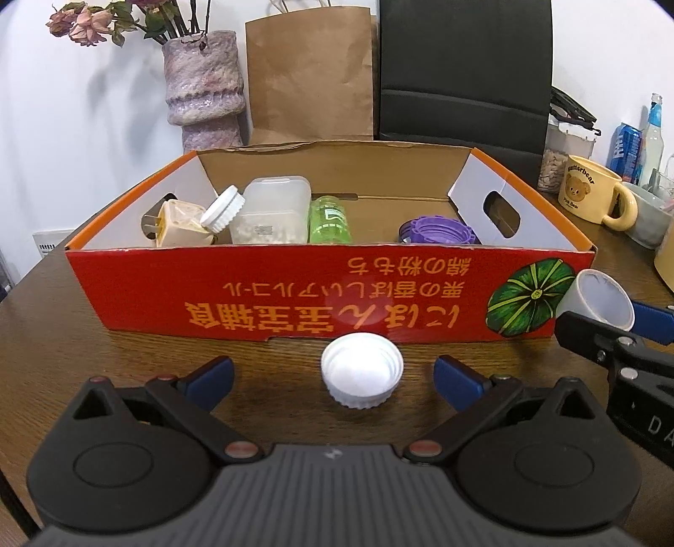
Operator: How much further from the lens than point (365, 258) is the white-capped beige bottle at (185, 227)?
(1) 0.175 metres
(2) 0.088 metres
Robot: 2
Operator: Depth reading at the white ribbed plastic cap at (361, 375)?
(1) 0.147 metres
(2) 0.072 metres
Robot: 1
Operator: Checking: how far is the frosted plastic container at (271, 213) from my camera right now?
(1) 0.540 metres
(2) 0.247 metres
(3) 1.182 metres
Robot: 2
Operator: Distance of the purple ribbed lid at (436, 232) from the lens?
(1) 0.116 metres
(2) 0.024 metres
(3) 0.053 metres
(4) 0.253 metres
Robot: 4
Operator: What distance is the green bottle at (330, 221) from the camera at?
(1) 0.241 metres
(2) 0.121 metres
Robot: 1
